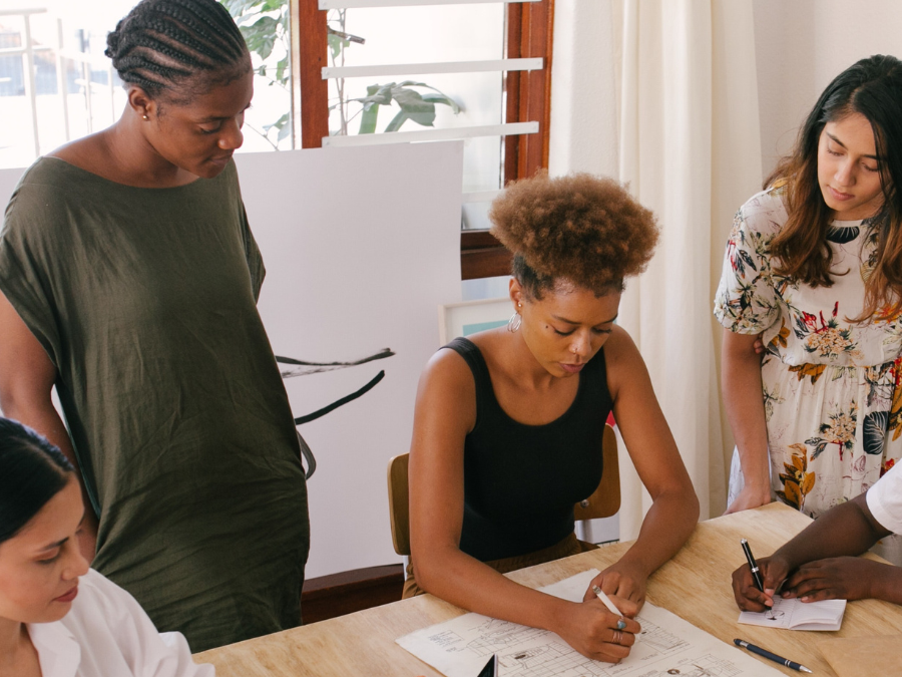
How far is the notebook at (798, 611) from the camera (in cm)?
148.0
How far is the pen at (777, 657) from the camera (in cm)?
136.4
